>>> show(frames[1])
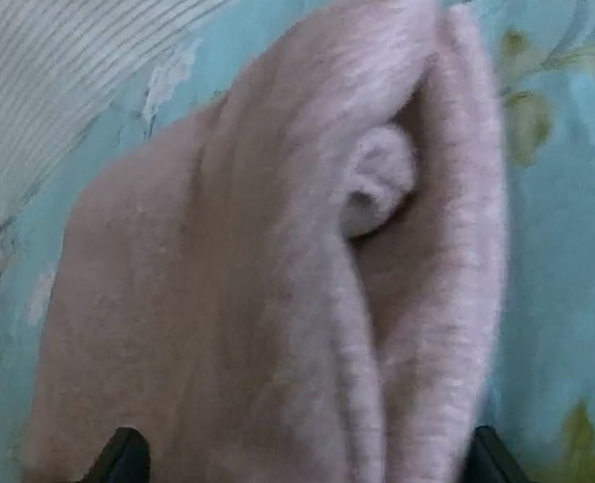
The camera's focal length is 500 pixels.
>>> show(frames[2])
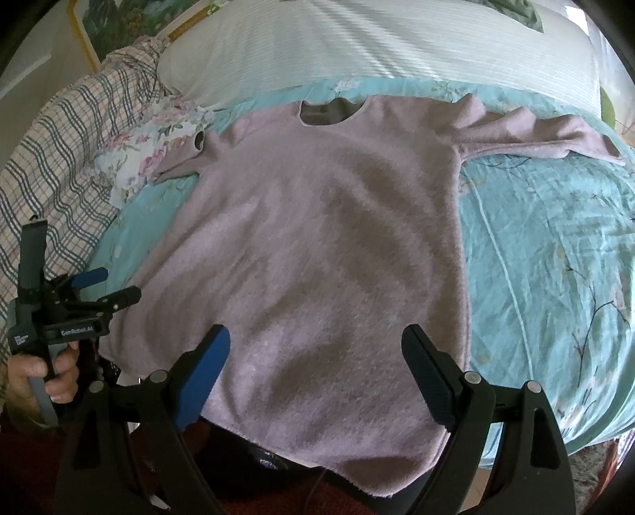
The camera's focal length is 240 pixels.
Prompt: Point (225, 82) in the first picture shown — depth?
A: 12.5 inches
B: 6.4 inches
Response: A

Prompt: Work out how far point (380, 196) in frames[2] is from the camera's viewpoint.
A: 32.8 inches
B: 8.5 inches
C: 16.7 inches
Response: B

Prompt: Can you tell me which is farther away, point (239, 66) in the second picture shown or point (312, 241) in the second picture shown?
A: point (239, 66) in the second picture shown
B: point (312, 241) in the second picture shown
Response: A

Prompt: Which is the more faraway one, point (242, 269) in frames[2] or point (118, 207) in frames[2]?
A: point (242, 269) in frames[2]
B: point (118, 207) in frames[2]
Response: B

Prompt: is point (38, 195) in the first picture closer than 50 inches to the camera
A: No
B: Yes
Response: B

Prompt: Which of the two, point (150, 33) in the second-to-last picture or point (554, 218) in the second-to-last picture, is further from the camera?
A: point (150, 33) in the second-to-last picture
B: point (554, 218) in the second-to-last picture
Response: A

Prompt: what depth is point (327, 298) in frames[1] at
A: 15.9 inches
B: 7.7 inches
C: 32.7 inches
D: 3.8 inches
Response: D

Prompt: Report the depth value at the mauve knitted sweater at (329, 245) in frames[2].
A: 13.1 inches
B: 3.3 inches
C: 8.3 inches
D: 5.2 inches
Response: C

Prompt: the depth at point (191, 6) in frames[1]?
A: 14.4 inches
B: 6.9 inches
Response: A

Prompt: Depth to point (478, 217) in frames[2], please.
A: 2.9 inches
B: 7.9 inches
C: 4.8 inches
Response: B

